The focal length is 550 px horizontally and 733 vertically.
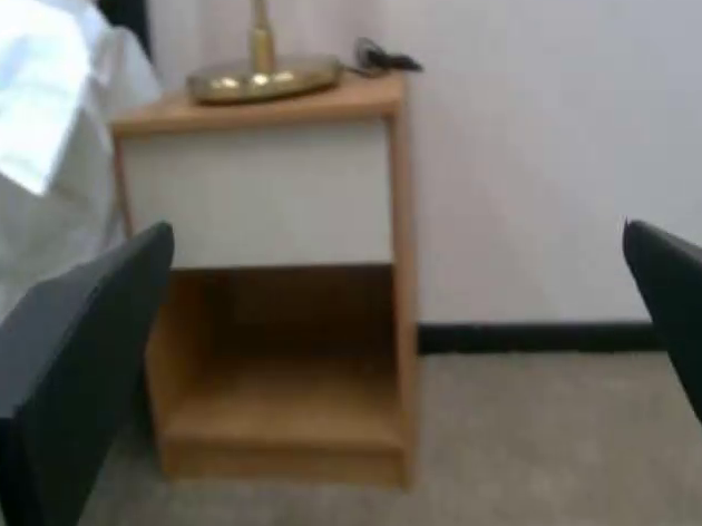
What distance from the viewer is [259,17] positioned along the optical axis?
79.4 centimetres

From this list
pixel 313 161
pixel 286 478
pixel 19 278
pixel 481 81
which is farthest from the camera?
pixel 481 81

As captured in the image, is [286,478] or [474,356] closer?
[286,478]

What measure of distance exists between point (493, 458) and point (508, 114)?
0.446 metres

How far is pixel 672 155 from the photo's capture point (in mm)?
944

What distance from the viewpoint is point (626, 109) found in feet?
3.066

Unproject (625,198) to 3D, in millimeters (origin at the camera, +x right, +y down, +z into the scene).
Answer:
(496, -88, 976)

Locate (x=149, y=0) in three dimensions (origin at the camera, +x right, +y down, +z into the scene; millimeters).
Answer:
(-379, -371, 1005)

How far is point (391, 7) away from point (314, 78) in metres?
0.279

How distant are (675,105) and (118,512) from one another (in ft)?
3.394

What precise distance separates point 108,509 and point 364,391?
0.416 meters

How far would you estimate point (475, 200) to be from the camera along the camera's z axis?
101.7cm

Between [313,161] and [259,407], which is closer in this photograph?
[313,161]

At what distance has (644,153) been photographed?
949mm

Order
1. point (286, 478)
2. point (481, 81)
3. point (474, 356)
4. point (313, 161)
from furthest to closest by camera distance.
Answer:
point (474, 356)
point (481, 81)
point (286, 478)
point (313, 161)

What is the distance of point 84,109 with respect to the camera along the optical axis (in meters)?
0.540

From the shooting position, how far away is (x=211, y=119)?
691 millimetres

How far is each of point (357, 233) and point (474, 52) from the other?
39.9cm

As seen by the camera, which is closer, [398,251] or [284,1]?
[398,251]

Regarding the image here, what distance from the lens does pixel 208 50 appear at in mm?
1013

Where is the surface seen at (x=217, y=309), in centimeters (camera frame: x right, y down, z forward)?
(-25.5, 6.5, 104.7)

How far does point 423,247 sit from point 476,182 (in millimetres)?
137

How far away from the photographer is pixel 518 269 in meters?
1.041
